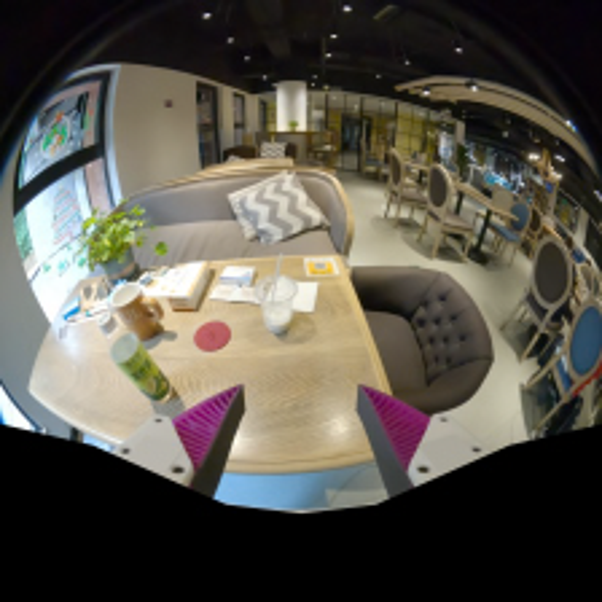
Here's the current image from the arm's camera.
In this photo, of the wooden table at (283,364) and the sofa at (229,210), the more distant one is the sofa.
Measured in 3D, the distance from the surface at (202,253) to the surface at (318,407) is 111cm.
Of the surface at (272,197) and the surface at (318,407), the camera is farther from the surface at (272,197).
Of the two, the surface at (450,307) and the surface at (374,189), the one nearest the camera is the surface at (450,307).
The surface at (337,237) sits 125cm from the camera.
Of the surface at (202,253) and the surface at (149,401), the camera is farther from the surface at (202,253).
